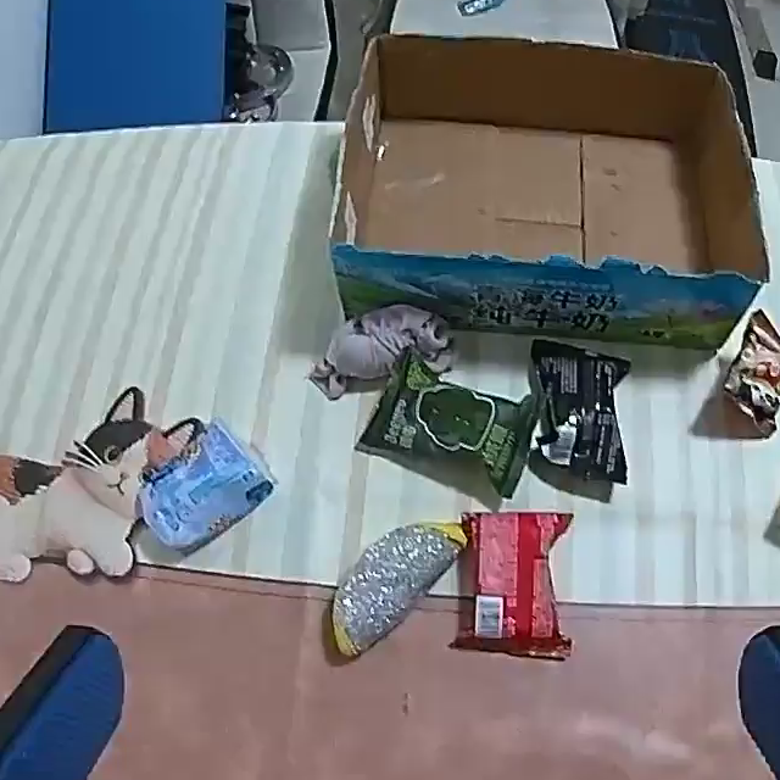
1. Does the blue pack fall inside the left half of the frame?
yes
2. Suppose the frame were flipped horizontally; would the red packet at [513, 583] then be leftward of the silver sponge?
yes
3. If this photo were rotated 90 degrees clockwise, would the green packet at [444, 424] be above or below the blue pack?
below
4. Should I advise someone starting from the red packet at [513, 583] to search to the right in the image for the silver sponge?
no
